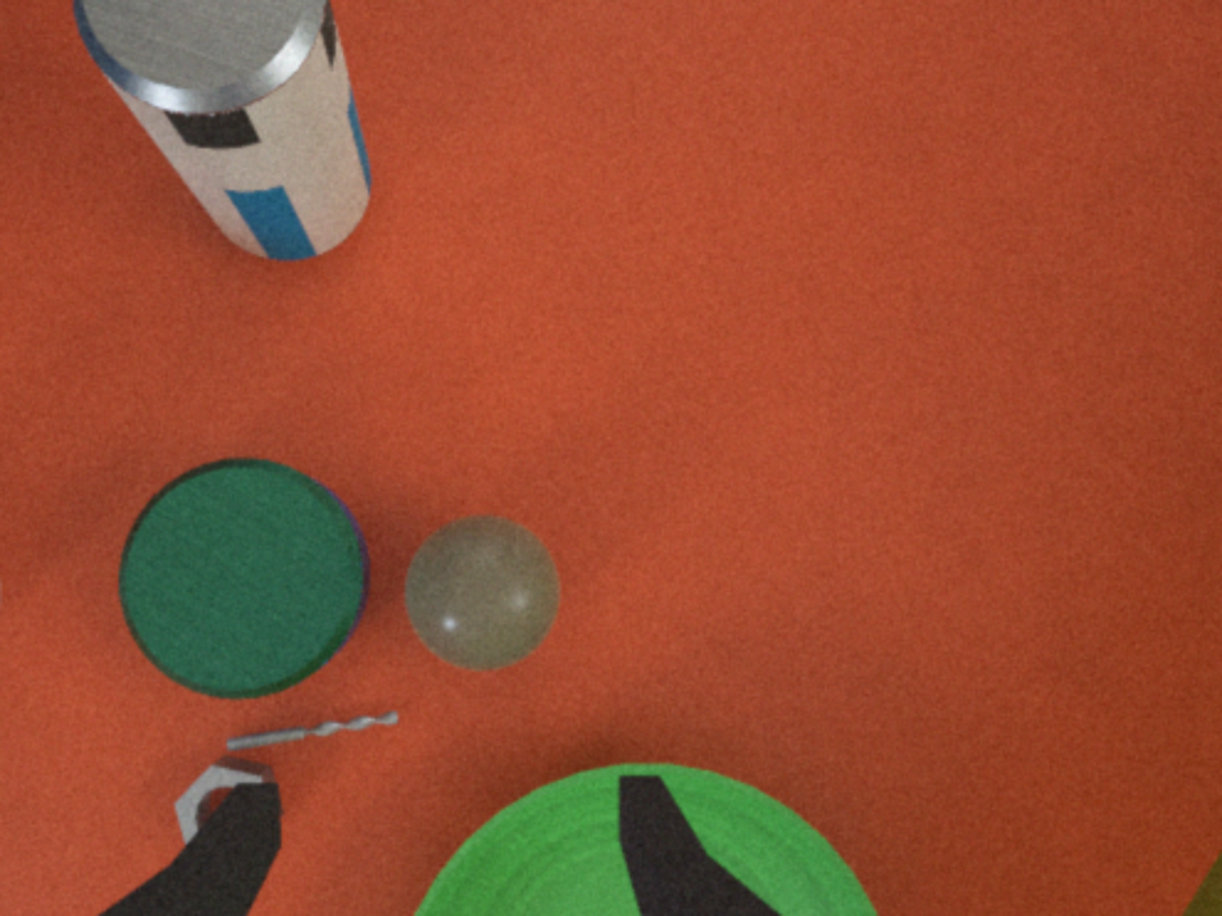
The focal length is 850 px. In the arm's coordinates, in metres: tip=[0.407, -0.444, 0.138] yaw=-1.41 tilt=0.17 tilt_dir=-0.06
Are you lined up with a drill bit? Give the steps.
Drill bit: at (304, 732)
Spot straight below the gripper: (456, 680)
Error right in the image ≈ -0.057 m
Error up in the image ≈ -0.017 m
Image right, in the arm's axes = (cos(yaw), sin(yaw)) = (cos(-1.41), sin(-1.41)) = (0.160, -0.987)
Image up, in the arm's axes = (-sin(yaw), cos(yaw)) = (0.987, 0.160)
Move = error right * image right + error up * image up = -0.057 * (0.160, -0.987) + (-0.017) * (0.987, 0.160) = (-0.026, 0.054) m
Goal = tip + move = (0.407, -0.444) + (-0.026, 0.054) = (0.381, -0.390) m
Distance to move = sqrt((-0.026)^2 + 0.054^2) = 0.060 m
Lined up (within 0.02 m)? 0.060 >= 0.02, so no
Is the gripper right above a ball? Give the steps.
Ball: at (482, 593)
Spot straight below the gripper: (456, 680)
Error right in the image ≈ 0.010 m
Error up in the image ≈ 0.036 m
Image right, in the arm's axes = (cos(yaw), sin(yaw)) = (cos(-1.41), sin(-1.41)) = (0.160, -0.987)
Image up, in the arm's axes = (-sin(yaw), cos(yaw)) = (0.987, 0.160)
Move = error right * image right + error up * image up = 0.010 * (0.160, -0.987) + 0.036 * (0.987, 0.160) = (0.037, -0.004) m
Goal = tip + move = (0.407, -0.444) + (0.037, -0.004) = (0.444, -0.448) m
Distance to move = sqrt(0.037^2 + (-0.004)^2) = 0.037 m
Lined up (within 0.02 m)? 0.037 >= 0.02, so no
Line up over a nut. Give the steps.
Nut: at (216, 776)
Spot straight below the gripper: (456, 680)
Error right in the image ≈ -0.087 m
Error up in the image ≈ -0.029 m
Image right, in the arm's axes = (cos(yaw), sin(yaw)) = (cos(-1.41), sin(-1.41)) = (0.160, -0.987)
Image up, in the arm's axes = (-sin(yaw), cos(yaw)) = (0.987, 0.160)
Move = error right * image right + error up * image up = -0.087 * (0.160, -0.987) + (-0.029) * (0.987, 0.160) = (-0.043, 0.081) m
Goal = tip + move = (0.407, -0.444) + (-0.043, 0.081) = (0.364, -0.363) m
Distance to move = sqrt((-0.043)^2 + 0.081^2) = 0.092 m
Already lined up (within 0.02 m)? 0.092 >= 0.02, so no
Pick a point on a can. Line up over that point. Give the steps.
Can: at (243, 578)
Spot straight below the gripper: (456, 680)
Error right in the image ≈ -0.073 m
Error up in the image ≈ 0.041 m
Image right, in the arm's axes = (cos(yaw), sin(yaw)) = (cos(-1.41), sin(-1.41)) = (0.160, -0.987)
Image up, in the arm's axes = (-sin(yaw), cos(yaw)) = (0.987, 0.160)
Move = error right * image right + error up * image up = -0.073 * (0.160, -0.987) + 0.041 * (0.987, 0.160) = (0.029, 0.079) m
Goal = tip + move = (0.407, -0.444) + (0.029, 0.079) = (0.436, -0.365) m
Distance to move = sqrt(0.029^2 + 0.079^2) = 0.084 m
Already lined up (within 0.02 m)? 0.084 >= 0.02, so no
